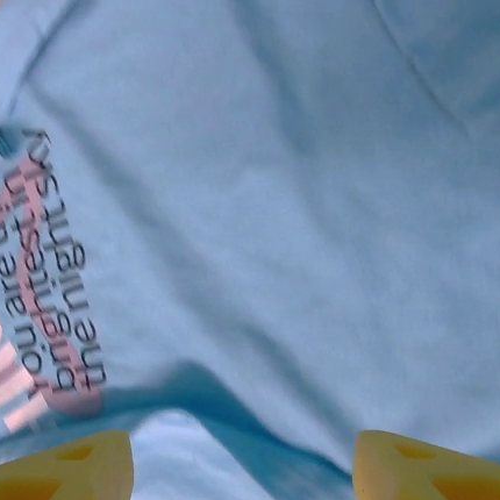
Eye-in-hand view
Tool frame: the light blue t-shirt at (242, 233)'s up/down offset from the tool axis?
up 0.6 centimetres

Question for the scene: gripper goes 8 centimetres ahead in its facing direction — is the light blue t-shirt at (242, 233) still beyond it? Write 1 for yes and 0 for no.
1

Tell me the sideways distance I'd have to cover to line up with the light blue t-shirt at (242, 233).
right 0.1 centimetres

